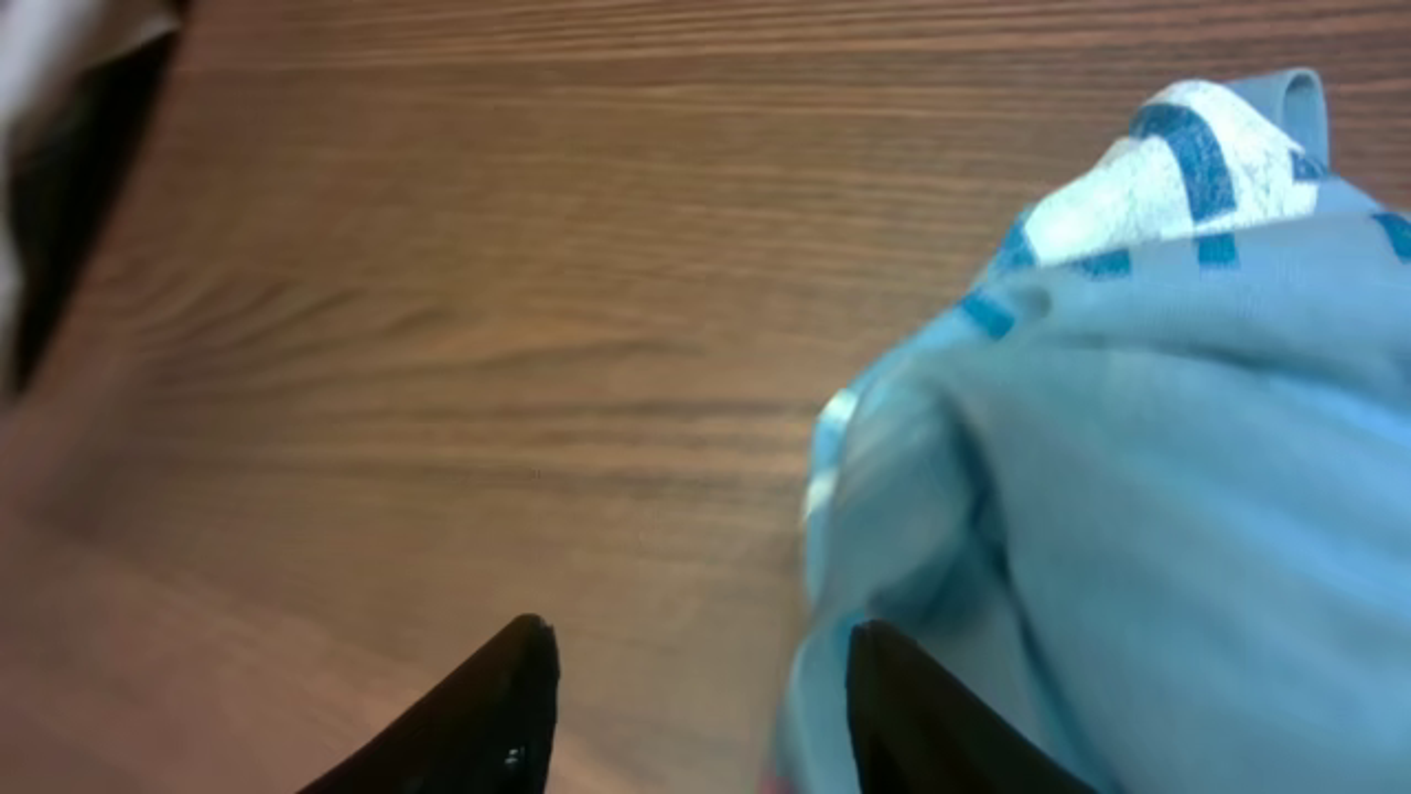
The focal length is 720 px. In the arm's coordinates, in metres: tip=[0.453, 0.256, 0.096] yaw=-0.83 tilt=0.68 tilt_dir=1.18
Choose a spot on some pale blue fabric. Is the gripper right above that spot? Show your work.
Pale blue fabric: at (1110, 488)
Going straight down, the gripper lands at: (824, 591)
Gap right in the picture ~ 0.058 m
Gap up in the picture ~ 0.024 m
Picture right, in the arm's axes = (cos(yaw), sin(yaw)) = (cos(-0.83), sin(-0.83)) = (0.675, -0.738)
Picture up, in the arm's axes = (-sin(yaw), cos(yaw)) = (0.738, 0.675)
Move = gap right * picture right + gap up * picture up = 0.058 * (0.675, -0.738) + 0.024 * (0.738, 0.675) = (0.057, -0.027) m
Goal = tip + move = (0.453, 0.256) + (0.057, -0.027) = (0.510, 0.229) m
Distance to move = sqrt(0.057**2 + (-0.027)**2) = 0.063 m
Lined up (within 0.02 m)? 0.063 >= 0.02, so no
